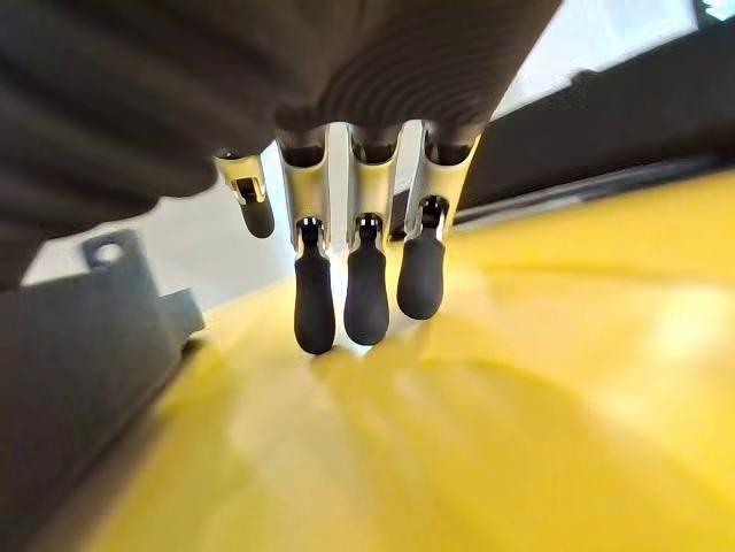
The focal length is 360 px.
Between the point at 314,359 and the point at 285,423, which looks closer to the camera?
the point at 285,423

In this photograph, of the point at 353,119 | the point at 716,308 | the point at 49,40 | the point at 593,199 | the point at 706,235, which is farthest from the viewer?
the point at 593,199

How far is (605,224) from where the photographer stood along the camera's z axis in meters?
0.150

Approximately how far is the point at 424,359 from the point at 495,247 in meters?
0.051

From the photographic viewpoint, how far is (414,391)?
0.102 meters

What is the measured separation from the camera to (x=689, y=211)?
5.18 inches

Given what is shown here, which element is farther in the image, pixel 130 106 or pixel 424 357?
pixel 424 357

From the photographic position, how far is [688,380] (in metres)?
0.074

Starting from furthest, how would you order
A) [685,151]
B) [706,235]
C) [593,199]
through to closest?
[593,199] → [685,151] → [706,235]

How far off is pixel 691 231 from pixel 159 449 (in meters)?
0.192

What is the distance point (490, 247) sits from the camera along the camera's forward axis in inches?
5.22

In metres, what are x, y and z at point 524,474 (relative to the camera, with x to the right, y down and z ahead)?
(0.034, 0.035, 0.071)

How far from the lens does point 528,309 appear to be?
116 mm

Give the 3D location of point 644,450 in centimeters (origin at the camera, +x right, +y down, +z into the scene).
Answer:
(5.4, 2.9, 6.6)

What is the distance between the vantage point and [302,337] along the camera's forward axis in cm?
13.1

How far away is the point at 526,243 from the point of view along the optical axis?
126 millimetres

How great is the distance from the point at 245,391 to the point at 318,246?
63mm

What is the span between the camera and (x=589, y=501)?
0.063 metres

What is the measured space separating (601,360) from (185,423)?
13.2 centimetres

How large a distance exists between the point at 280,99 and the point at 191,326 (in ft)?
0.477

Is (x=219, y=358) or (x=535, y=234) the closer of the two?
(x=535, y=234)

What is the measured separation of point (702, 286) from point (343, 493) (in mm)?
106

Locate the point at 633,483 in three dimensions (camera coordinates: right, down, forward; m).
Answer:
(0.049, 0.033, 0.062)
